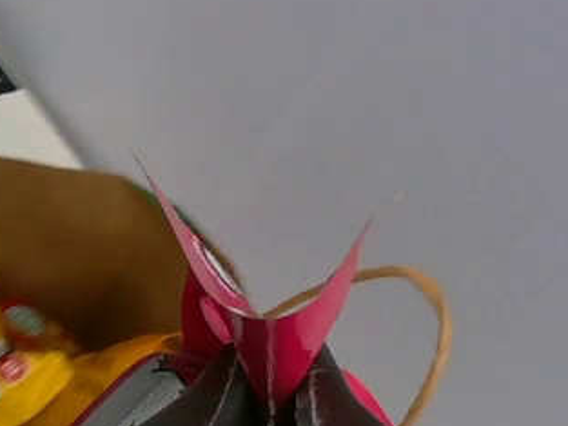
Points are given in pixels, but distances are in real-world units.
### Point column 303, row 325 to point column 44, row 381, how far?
219 mm

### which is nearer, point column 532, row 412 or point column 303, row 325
point column 303, row 325

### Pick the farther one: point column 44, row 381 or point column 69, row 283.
point column 69, row 283

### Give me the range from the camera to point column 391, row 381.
519 mm

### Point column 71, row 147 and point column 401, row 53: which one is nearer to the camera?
point column 401, row 53

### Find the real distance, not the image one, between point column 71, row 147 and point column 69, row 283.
333 mm

